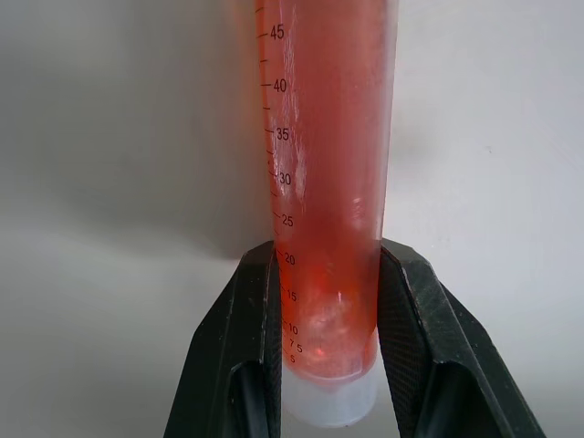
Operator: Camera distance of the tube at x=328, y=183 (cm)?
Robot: 7.9
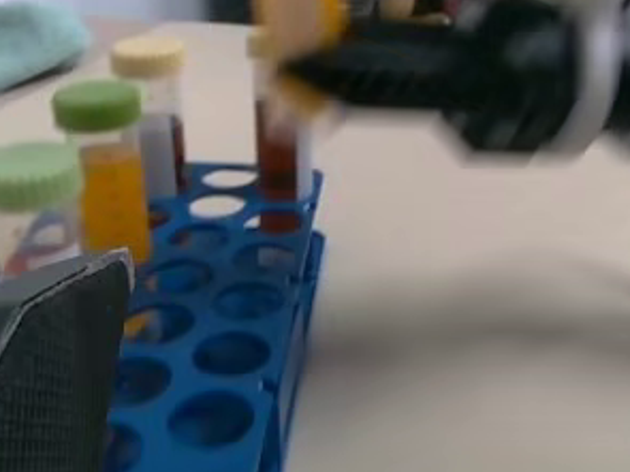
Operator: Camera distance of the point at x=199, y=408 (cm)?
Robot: 27.8
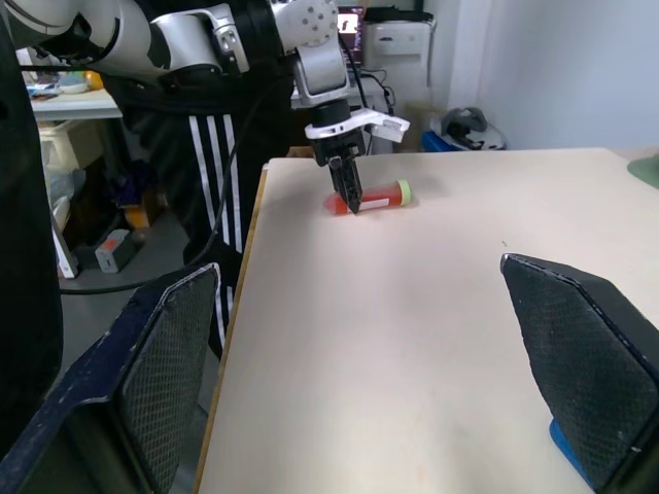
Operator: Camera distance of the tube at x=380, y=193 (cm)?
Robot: 53.6
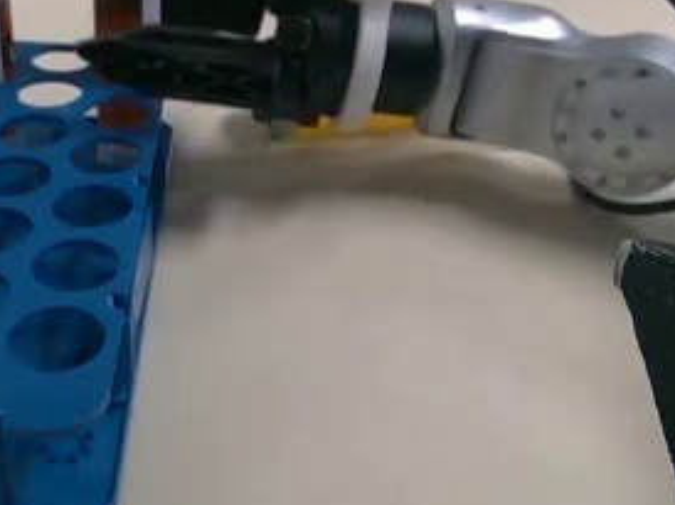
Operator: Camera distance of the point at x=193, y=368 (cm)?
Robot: 34.2
